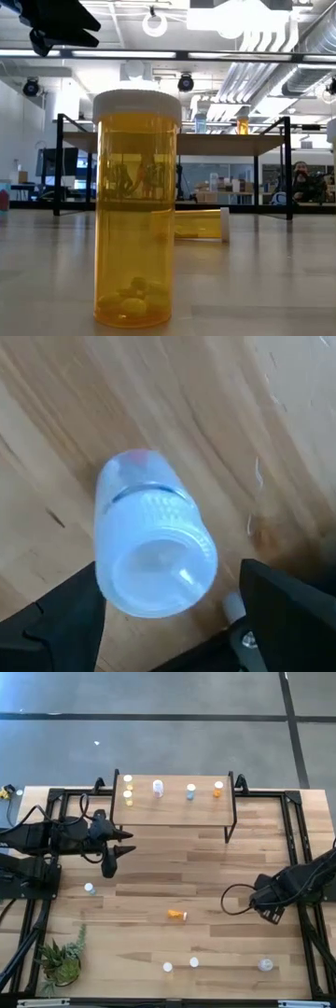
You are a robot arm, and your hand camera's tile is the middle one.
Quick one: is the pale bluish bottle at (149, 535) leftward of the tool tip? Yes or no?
Yes

